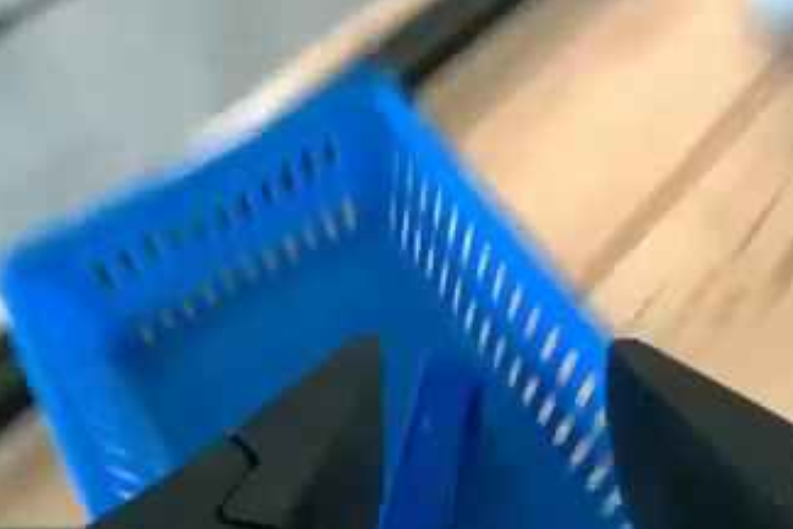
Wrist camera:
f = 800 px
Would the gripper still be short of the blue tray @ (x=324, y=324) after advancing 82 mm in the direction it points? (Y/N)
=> Y
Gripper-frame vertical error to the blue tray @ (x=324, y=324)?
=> down 57 mm
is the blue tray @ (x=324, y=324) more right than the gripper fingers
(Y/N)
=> N
